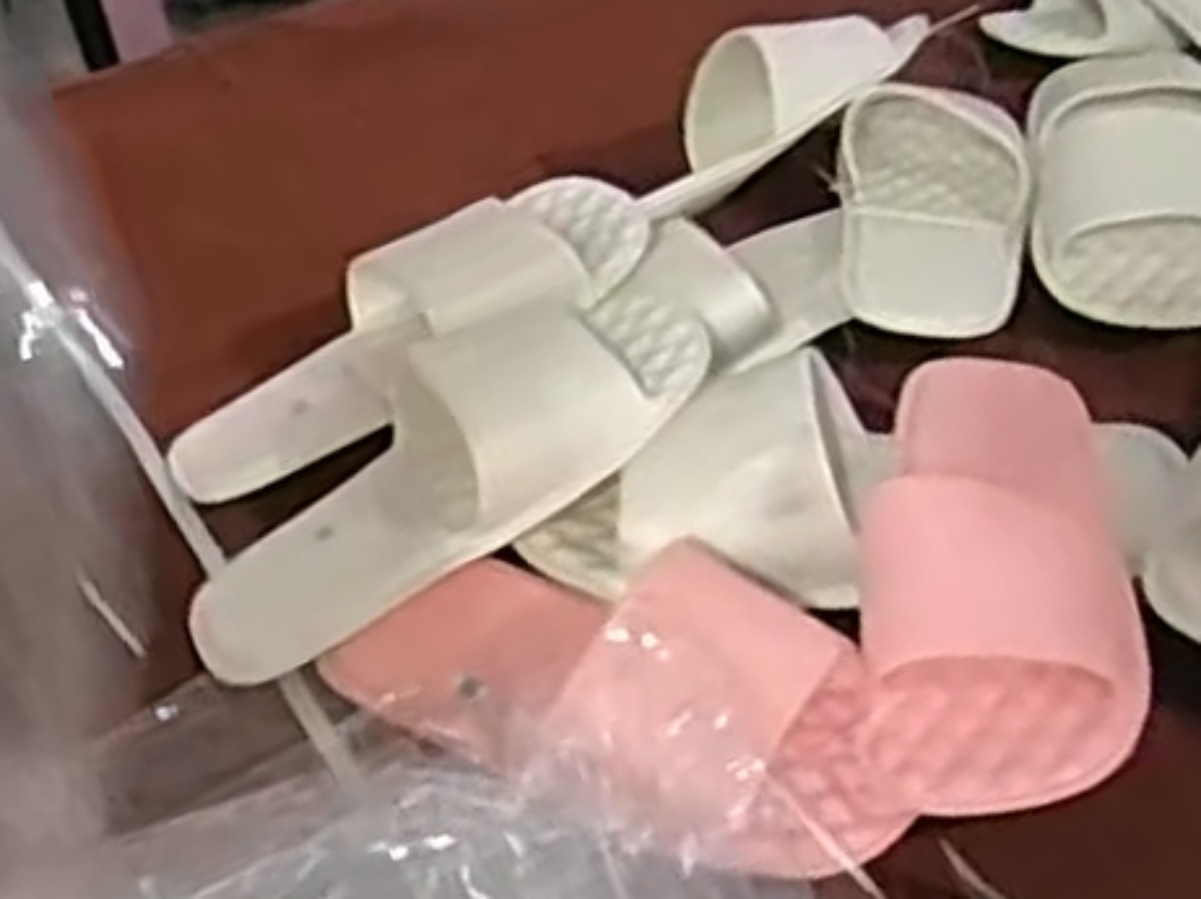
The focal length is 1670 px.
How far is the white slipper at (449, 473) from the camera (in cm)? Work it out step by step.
Opposite edges: (194, 648), (693, 319)
Physical size across the line of sight ≈ 23.7 cm
Size in pixels = √((693 − 194)² + (648 − 319)²) = 598 px
Distance from the camera = focal length × physical size ÷ size in pixels = 1670 × 23.7 ÷ 598 = 66.2 cm
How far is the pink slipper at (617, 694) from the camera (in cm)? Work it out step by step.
Opposite edges: (386, 616), (907, 835)
Physical size across the line of sight ≈ 19.7 cm
Size in pixels = √((907 − 386)² + (835 − 616)²) = 565 px
Distance from the camera = focal length × physical size ÷ size in pixels = 1670 × 19.7 ÷ 565 = 58.2 cm
